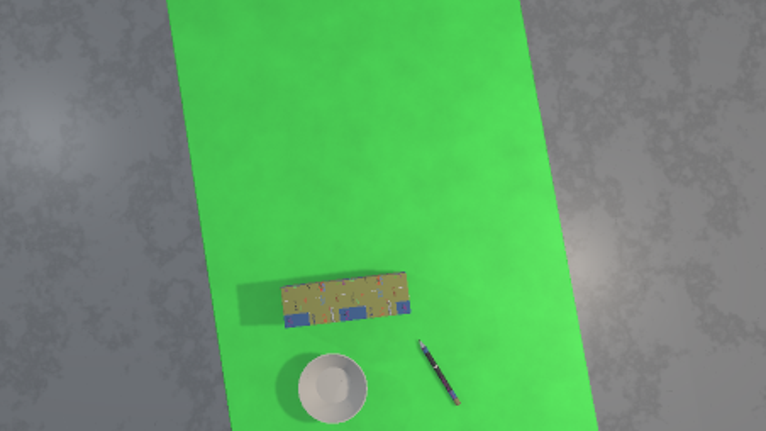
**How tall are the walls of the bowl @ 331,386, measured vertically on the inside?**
1.1 inches.

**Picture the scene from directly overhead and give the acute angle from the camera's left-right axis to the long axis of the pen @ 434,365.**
58 deg.

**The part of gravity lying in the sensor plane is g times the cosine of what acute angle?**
86 deg.

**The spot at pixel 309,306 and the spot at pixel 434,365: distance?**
8.9 inches.

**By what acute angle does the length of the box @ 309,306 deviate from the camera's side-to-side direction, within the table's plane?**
7 deg.

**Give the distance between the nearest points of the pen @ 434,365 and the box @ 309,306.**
2.0 inches.

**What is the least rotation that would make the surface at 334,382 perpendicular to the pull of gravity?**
0 deg.

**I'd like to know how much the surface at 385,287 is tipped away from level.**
0 deg.

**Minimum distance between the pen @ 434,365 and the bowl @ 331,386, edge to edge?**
4.0 inches.

